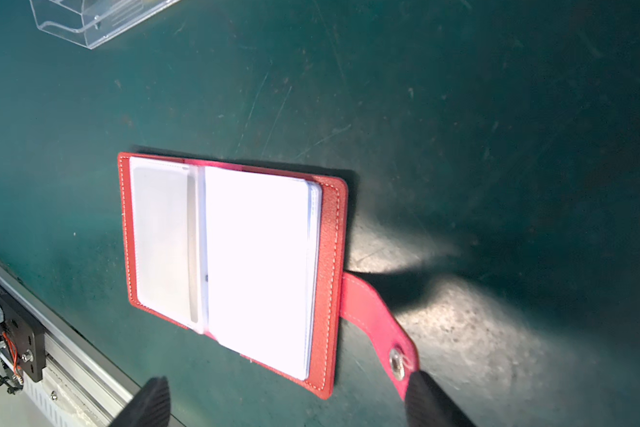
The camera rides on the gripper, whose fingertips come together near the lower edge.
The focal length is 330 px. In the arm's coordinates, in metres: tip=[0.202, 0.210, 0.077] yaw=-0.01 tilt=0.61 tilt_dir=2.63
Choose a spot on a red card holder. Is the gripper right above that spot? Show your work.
Red card holder: pixel (327, 296)
Going straight down, the gripper lands at: (350, 313)
Gap right in the image ~ -0.011 m
Gap up in the image ~ 0.006 m
Image right, in the arm's axes = (cos(yaw), sin(yaw)) = (cos(-0.01), sin(-0.01)) = (1.000, -0.010)
Image up, in the arm's axes = (-sin(yaw), cos(yaw)) = (0.010, 1.000)
Move = gap right * image right + gap up * image up = -0.011 * (1.000, -0.010) + 0.006 * (0.010, 1.000) = (-0.011, 0.006) m
Target = tip + move = (0.202, 0.210) + (-0.011, 0.006) = (0.191, 0.216) m
Distance to move = sqrt((-0.011)**2 + 0.006**2) = 0.013 m
Lined up (within 0.02 m)? 0.013 < 0.02, so yes
